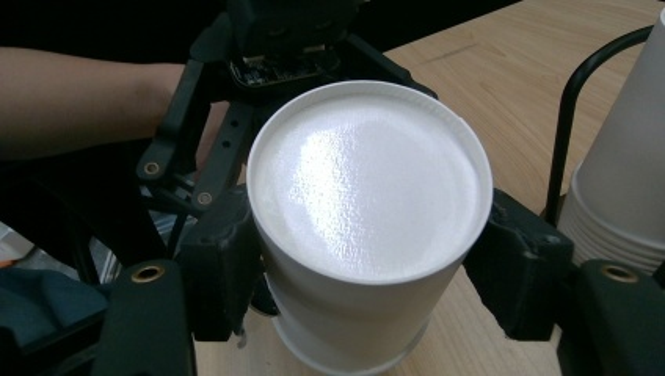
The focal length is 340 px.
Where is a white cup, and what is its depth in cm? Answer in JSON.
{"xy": [370, 176], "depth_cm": 8.2}
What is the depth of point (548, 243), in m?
0.07
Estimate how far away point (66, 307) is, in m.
0.27
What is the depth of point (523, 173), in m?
0.28
